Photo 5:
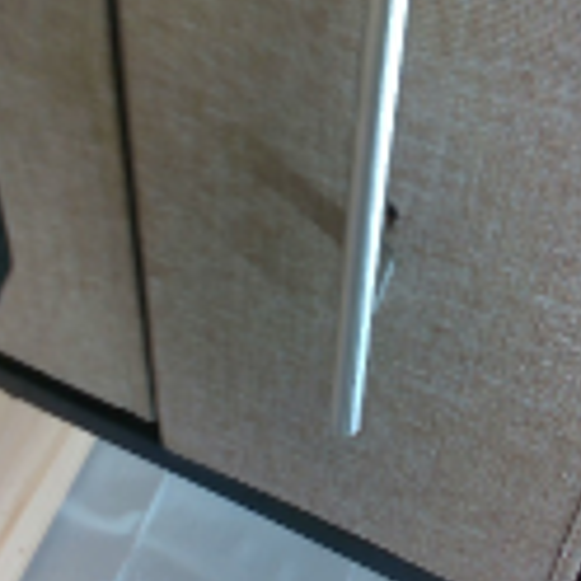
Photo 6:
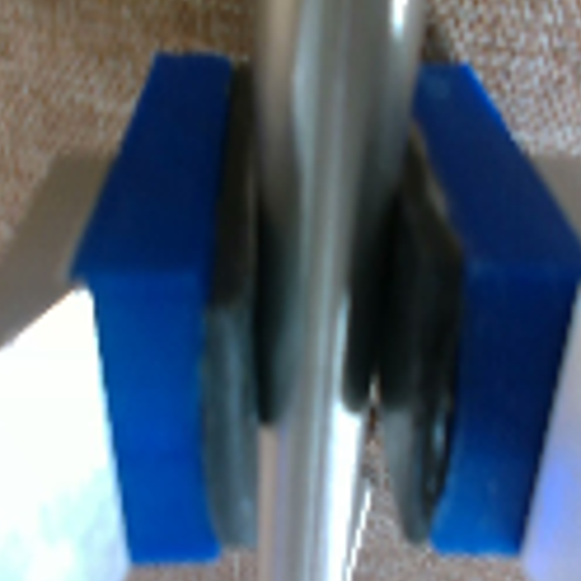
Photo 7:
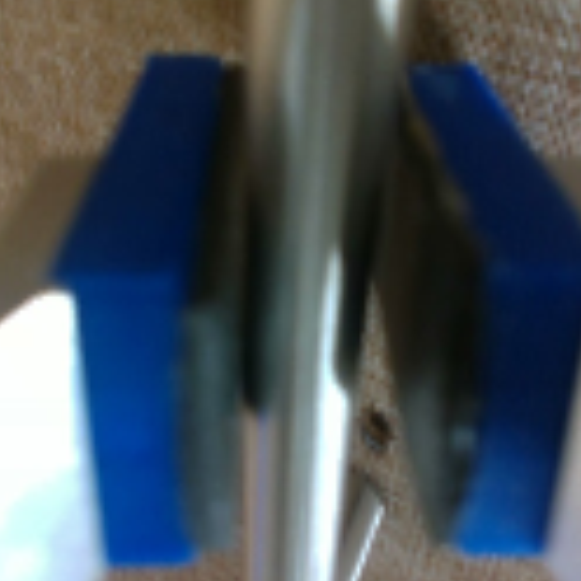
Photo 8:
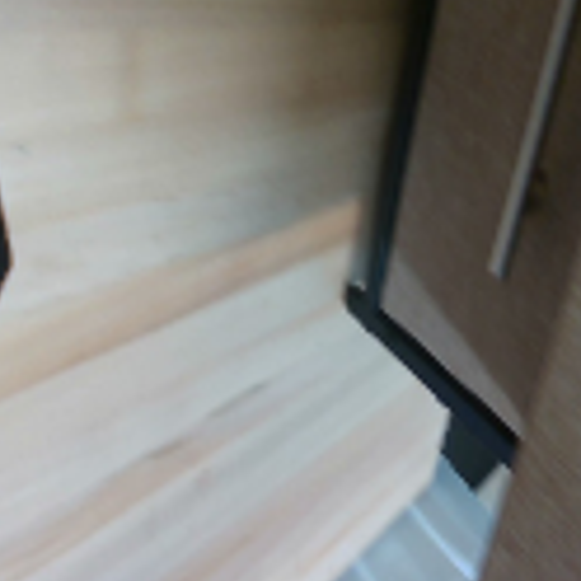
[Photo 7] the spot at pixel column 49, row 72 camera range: 0.104 meters
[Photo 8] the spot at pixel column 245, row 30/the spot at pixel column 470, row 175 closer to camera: the spot at pixel column 245, row 30
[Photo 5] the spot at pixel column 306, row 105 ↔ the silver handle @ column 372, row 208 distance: 0.045 meters
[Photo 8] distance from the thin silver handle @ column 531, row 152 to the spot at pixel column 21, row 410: 0.340 meters
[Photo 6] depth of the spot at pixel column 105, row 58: 0.097 meters
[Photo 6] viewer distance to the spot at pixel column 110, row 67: 0.098 meters
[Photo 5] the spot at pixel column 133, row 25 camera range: 0.213 meters
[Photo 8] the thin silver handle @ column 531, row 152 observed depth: 0.388 meters
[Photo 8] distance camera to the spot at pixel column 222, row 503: 0.504 meters
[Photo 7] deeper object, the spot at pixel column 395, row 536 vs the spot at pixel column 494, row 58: the spot at pixel column 395, row 536
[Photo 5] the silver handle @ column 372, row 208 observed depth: 0.168 meters
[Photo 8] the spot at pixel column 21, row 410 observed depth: 0.331 meters
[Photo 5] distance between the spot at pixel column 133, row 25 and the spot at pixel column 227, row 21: 0.040 meters
